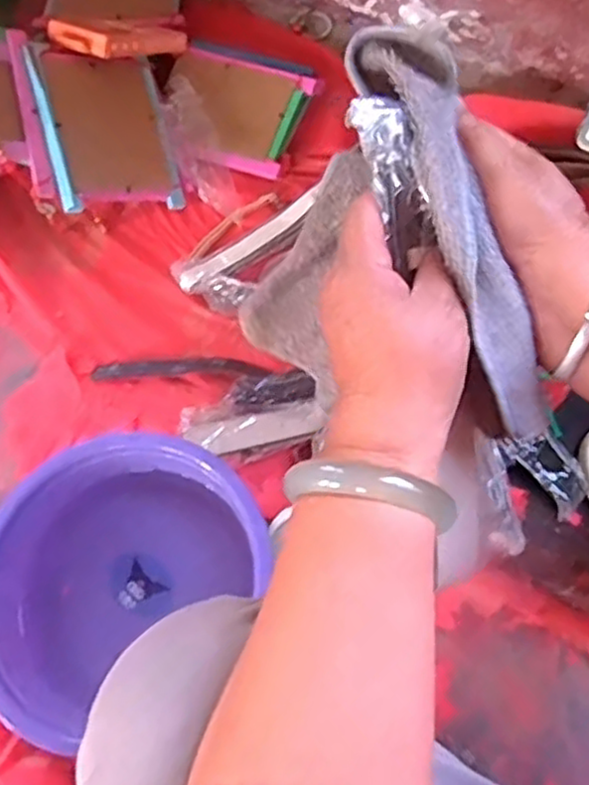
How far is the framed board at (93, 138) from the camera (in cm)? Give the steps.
Edge pixels: (32, 43), (78, 212)
Real size ≈ 23.0 cm
Size in the image = √((78 − 32)² + (212 − 43)²) = 175 px
Focal length ≈ 720 px
Depth = focal length × real size ÷ size in the image = 720 × 23.0 ÷ 175 = 94.6 cm
